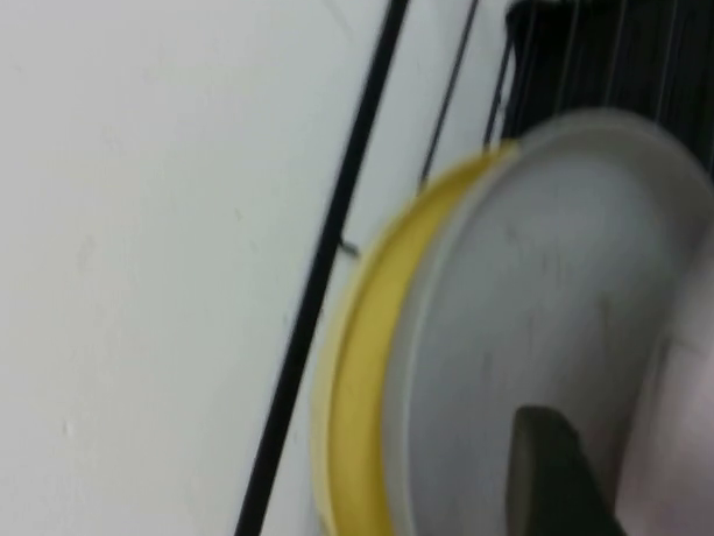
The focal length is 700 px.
Input: Is the separation between pixel (x=530, y=464) and the camera under 4 cm?
Options: No | Yes
Output: No
Input: How far does the camera sit from pixel (x=539, y=36)?
Options: 44.1 cm | 69.3 cm | 108.8 cm
Output: 44.1 cm
Input: If I'm looking through this camera, how far away is pixel (x=556, y=531)?
Options: 3.4 cm | 7.5 cm
Output: 7.5 cm
Input: From the camera, how far is pixel (x=508, y=30)?
Options: 25.4 cm | 132.1 cm | 76.3 cm | 44.1 cm
Output: 44.1 cm
Input: Depth estimate for pixel (x=537, y=505), please.
Options: 19.6 cm | 30.6 cm | 8.1 cm | 12.6 cm
Output: 8.1 cm
